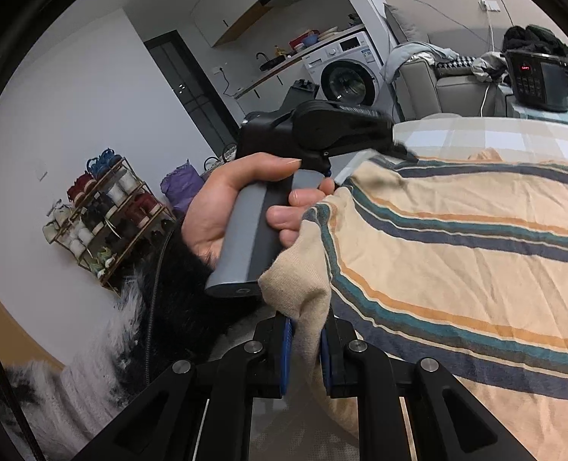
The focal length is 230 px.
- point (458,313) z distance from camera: 11 cm
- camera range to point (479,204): 17 cm
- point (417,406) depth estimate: 5 cm
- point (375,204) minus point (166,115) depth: -138 cm
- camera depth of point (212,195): 17 cm
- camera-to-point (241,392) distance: 5 cm
